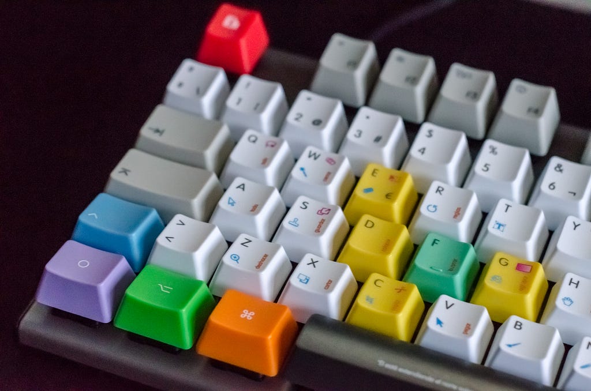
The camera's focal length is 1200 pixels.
Operator: Longest visible extent of the blue shift key at (119, 228)? Round it.
Robot: Somewhere around 2 cm.
Operator: Before I do anything, I need to know how wide the green keycap at (165, 307) is. Round it.
Robot: 2 cm or so.
Operator: How wide does the orange command key at (249, 333) measure? Round it.
Robot: My estimate is 2 cm.
